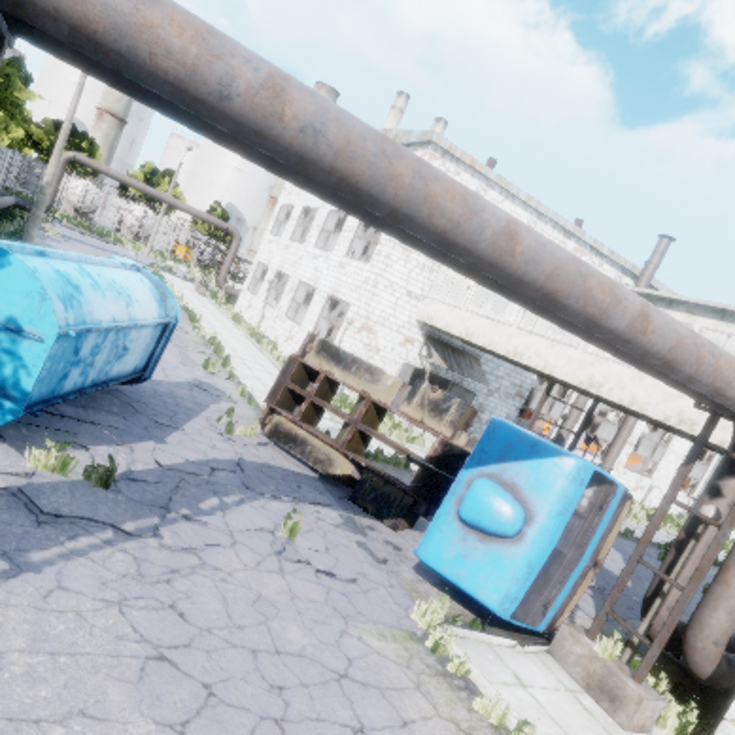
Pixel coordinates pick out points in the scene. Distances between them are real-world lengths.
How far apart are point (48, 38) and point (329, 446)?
410 inches

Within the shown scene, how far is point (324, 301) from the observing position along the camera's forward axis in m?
29.2

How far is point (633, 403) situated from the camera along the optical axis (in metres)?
16.1

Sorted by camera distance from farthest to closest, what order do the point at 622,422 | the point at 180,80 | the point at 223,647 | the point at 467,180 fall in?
the point at 622,422 > the point at 467,180 > the point at 223,647 > the point at 180,80

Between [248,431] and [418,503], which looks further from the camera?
[248,431]

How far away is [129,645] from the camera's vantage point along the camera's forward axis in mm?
5858

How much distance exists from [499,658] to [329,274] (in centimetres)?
2272

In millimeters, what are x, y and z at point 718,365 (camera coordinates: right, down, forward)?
(4168, 4, 7313)

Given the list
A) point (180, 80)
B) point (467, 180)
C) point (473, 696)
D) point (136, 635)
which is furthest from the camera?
point (467, 180)

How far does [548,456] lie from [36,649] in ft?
24.3

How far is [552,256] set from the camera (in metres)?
5.92

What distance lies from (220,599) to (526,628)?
6102 mm

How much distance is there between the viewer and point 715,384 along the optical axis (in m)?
7.46

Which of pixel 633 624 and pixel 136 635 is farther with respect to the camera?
pixel 633 624

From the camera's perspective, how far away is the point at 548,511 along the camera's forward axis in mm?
9372

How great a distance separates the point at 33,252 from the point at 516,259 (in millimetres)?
7201

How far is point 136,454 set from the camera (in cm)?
1066

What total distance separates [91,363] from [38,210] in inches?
886

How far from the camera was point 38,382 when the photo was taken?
28.7ft

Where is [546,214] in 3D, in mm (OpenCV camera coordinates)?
(7956, -6706, 27734)

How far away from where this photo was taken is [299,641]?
722cm

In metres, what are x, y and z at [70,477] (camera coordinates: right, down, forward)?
(-4.33, 1.61, 8.60)

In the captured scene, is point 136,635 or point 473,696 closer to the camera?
point 136,635
